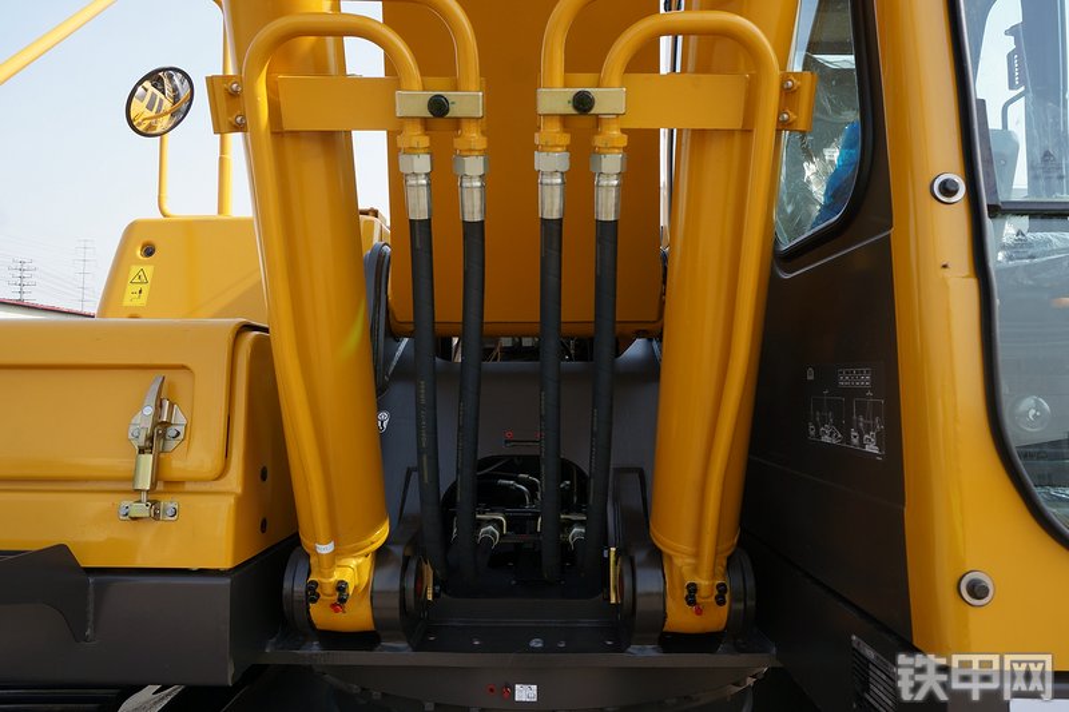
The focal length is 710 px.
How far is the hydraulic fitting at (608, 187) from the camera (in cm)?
98.5
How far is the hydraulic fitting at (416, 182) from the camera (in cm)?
98.5
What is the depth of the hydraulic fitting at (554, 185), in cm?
98.5
